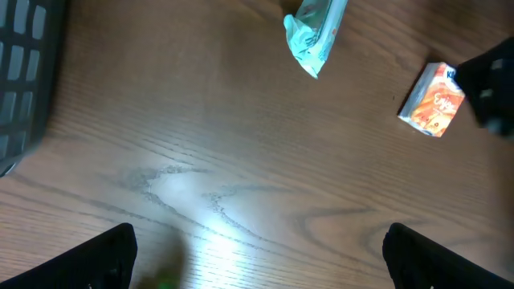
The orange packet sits 30.6 cm from the gripper's fingertips.
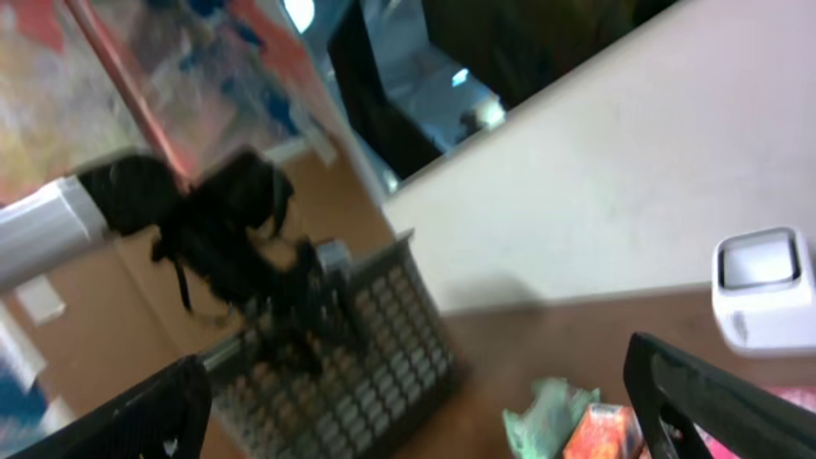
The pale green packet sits 43.2 cm from the gripper's fingertips.
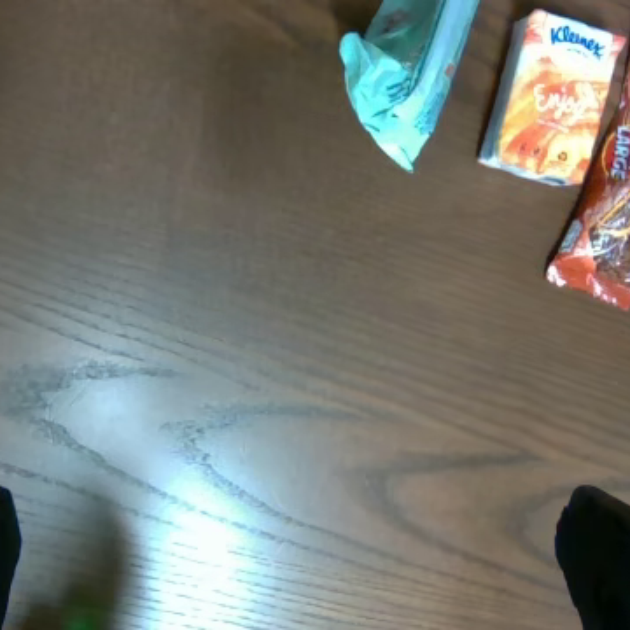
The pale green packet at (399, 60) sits 23.5 cm from the gripper's fingertips.
